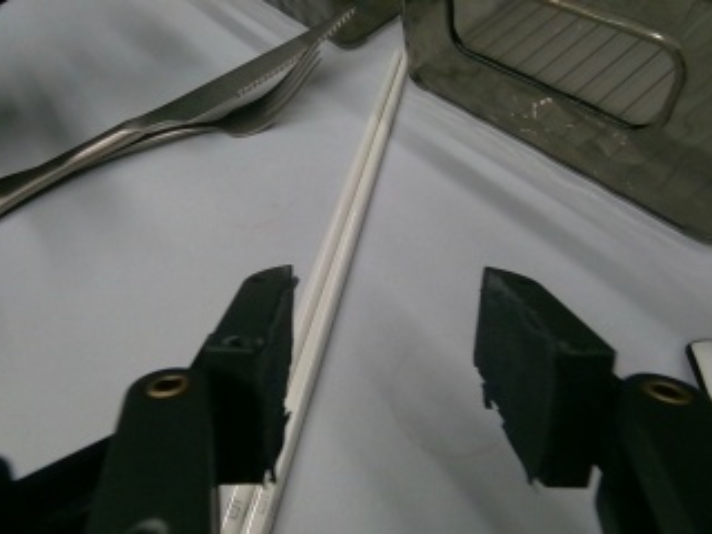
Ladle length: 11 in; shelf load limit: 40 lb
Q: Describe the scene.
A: A dark two-jawed gripper is open above a pale, smooth surface. A pair of white chopsticks runs away from it, with a metal knife and fork at the upper left. A translucent grey plastic container with a rounded opening sits at the upper right.
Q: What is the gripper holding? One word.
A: Nothing
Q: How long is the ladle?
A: 11 inches
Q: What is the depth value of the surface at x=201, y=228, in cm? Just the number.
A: 21.1
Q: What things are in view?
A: A knife, a fork, a pair of white chopsticks, a translucent grey container and the gripper's dark jaws are in view.
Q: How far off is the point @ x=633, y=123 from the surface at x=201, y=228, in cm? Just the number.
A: 16.7
